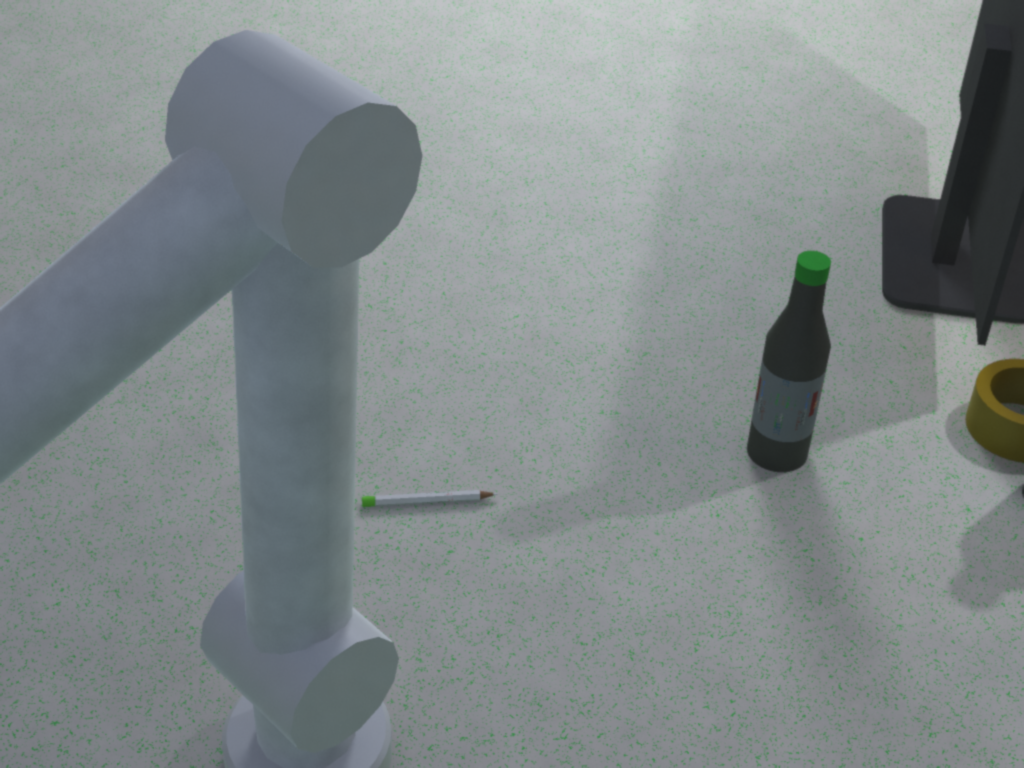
<question>the depth at the bottle at <792, 372> in feet?</question>
<answer>4.6 ft</answer>
<question>Can I get the width of the bottle at <792, 372> in feet?</question>
<answer>0.2 ft</answer>
<question>Depth estimate for the pencil, please. Give it in feet.</question>
<answer>4.7 ft</answer>
